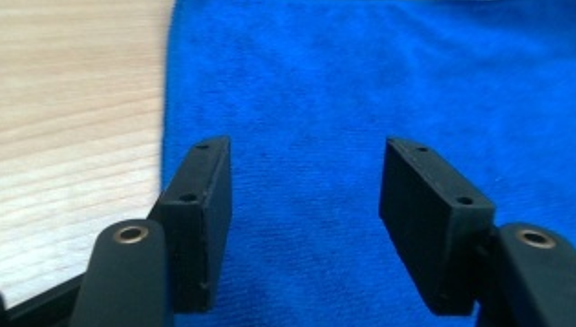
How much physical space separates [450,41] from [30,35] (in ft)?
0.796

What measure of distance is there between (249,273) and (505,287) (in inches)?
3.56

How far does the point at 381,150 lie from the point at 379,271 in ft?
0.197

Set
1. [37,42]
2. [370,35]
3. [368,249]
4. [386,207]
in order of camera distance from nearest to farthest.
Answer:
[386,207] → [368,249] → [37,42] → [370,35]

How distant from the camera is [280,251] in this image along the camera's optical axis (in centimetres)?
14.6

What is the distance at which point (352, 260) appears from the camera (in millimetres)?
150

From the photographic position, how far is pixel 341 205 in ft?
0.535

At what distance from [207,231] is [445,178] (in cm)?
4.9

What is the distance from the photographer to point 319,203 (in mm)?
161

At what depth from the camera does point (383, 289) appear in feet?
0.481

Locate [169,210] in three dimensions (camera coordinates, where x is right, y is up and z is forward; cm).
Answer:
(-2.2, -0.9, 7.3)

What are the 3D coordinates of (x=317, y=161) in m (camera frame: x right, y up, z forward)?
(0.013, 0.001, 0.174)

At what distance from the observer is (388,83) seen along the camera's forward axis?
0.218m

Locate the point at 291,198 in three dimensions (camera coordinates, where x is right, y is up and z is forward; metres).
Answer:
(0.001, -0.014, 0.160)

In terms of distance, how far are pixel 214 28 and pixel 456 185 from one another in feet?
0.541

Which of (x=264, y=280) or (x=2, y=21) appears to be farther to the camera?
(x=2, y=21)

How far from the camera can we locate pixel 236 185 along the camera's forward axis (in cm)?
15.7

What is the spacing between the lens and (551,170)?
0.684 ft

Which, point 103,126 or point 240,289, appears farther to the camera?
point 103,126

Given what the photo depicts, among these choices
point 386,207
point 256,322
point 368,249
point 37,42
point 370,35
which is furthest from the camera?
point 370,35

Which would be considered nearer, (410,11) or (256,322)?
(256,322)

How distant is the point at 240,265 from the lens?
139 mm

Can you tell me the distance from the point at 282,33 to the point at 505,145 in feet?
0.435
